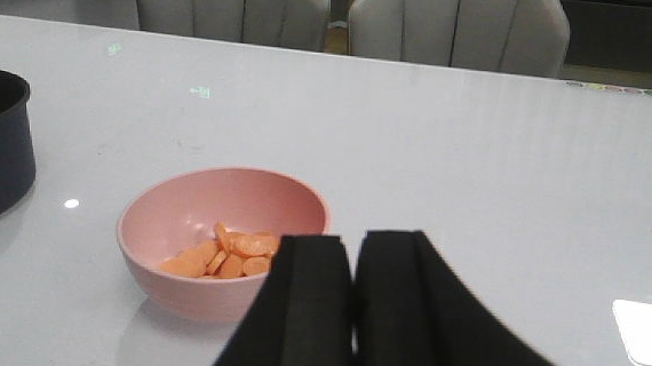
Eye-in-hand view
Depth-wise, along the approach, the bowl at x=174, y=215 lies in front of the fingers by 27 cm.
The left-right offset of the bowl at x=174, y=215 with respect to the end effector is 13 cm to the left.
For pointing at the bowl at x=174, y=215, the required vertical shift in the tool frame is down.
